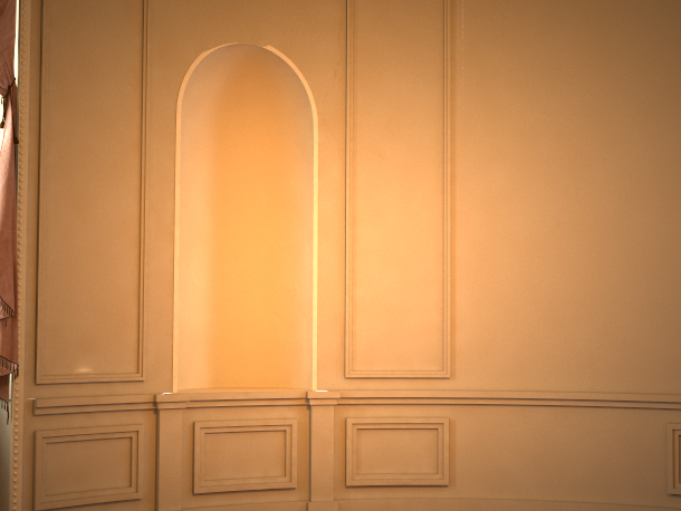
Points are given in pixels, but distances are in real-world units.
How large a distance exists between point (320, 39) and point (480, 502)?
3248 millimetres

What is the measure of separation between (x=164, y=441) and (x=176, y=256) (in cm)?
114

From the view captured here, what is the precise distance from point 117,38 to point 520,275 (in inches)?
118

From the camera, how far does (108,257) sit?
5.91 meters

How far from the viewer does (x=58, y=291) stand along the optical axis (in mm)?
5687

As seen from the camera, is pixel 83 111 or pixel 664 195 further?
pixel 664 195

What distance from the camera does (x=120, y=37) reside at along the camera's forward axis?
238 inches

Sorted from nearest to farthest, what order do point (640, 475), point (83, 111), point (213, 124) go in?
point (83, 111) < point (640, 475) < point (213, 124)

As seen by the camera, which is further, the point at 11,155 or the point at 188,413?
the point at 188,413

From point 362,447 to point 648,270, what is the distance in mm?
2182

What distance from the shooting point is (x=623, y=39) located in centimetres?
655

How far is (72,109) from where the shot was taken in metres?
5.81

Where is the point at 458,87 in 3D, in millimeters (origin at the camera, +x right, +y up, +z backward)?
(795, 1133, -6734)

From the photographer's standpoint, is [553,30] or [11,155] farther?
[553,30]

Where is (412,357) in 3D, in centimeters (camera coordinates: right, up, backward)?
(48, -68, -659)

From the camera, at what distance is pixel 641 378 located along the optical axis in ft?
20.8

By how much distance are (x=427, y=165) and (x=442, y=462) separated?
6.51ft

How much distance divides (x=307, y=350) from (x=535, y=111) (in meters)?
2.21

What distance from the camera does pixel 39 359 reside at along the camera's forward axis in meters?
5.55

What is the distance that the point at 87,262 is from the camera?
5.82 m

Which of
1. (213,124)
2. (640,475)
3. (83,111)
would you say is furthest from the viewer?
(213,124)

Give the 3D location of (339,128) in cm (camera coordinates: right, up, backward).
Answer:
(0, 84, -663)

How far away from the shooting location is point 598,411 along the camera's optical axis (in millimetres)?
6422
